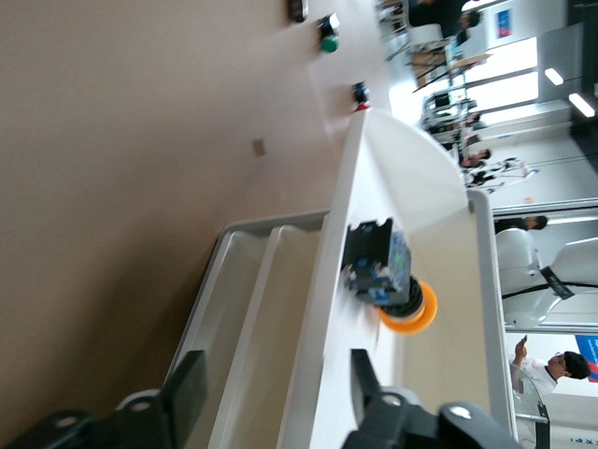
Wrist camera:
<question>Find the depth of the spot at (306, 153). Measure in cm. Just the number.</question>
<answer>66.2</answer>
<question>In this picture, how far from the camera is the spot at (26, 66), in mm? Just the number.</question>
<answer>261</answer>
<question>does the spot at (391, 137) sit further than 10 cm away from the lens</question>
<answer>Yes.</answer>
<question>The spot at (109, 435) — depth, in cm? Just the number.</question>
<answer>10.5</answer>
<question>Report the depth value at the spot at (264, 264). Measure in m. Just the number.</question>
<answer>0.362</answer>
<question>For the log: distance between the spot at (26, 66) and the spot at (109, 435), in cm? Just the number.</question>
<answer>27.7</answer>
